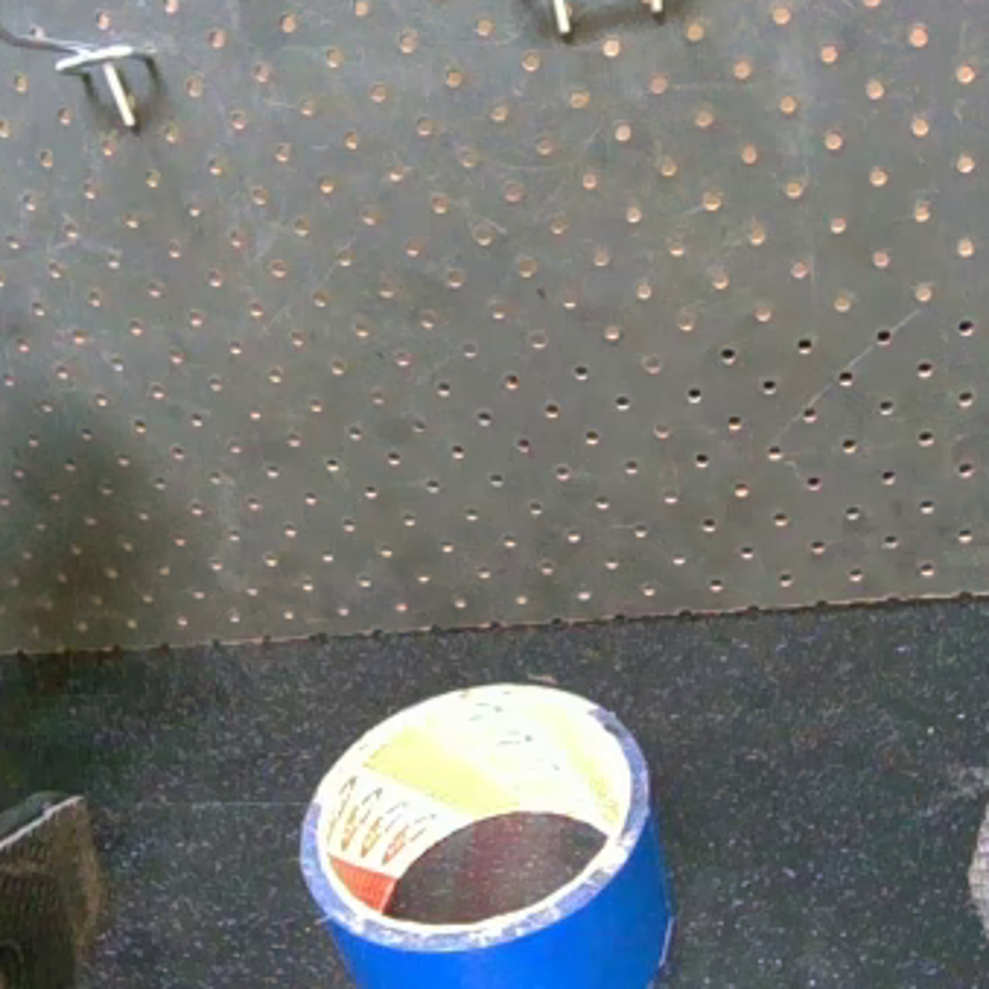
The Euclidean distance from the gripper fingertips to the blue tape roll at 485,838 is 213 mm.
